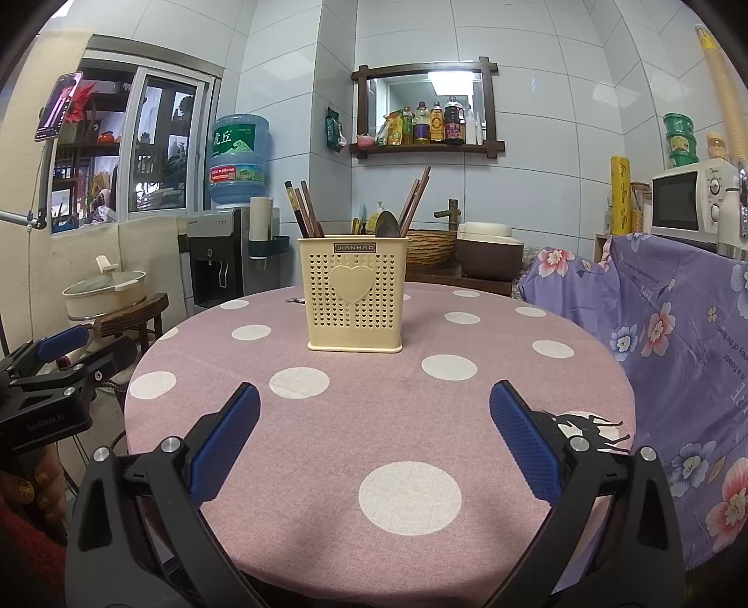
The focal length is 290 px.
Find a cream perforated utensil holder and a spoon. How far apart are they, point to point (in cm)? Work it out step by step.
Cream perforated utensil holder: at (354, 277), depth ≈ 36.5 cm
Spoon: at (388, 228), depth ≈ 39.6 cm
Offset across the image ≈ 8.4 cm
Depth offset = 39.6 − 36.5 = 3.1 cm
Total distance = √(offset across the image² + depth offset²) = √(8.4² + 3.1²) = 9.0 cm
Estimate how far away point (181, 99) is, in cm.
87.7
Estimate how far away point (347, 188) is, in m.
1.420
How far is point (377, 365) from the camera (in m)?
0.361
